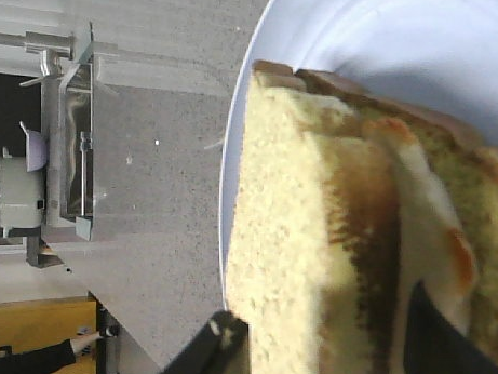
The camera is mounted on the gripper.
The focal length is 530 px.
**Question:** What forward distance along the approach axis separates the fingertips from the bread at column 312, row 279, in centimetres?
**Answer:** 1.2 centimetres

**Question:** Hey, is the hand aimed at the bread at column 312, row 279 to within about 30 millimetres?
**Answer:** Yes

